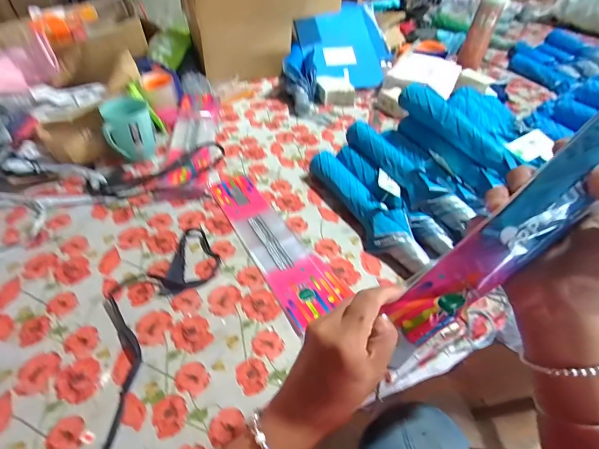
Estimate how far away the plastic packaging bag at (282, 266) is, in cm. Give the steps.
Edge pixels: (213, 184), (325, 314)
Actual span ≈ 27.9 cm
Span in pixels = √((325 − 213)² + (314 − 184)²) = 172 px
Focal length ≈ 320 px
Distance from the camera = focal length × actual span / span in pixels = 320 × 27.9 / 172 = 51.9 cm
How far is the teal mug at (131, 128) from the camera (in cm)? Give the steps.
Edge pixels: (129, 95), (129, 161)
Actual span ≈ 12.7 cm
Span in pixels = 161 − 95 = 66 px
Distance from the camera = focal length × actual span / span in pixels = 320 × 12.7 / 66 = 61.6 cm
